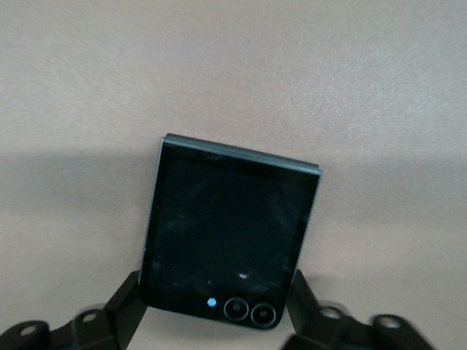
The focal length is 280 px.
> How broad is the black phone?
roughly 0.071 metres
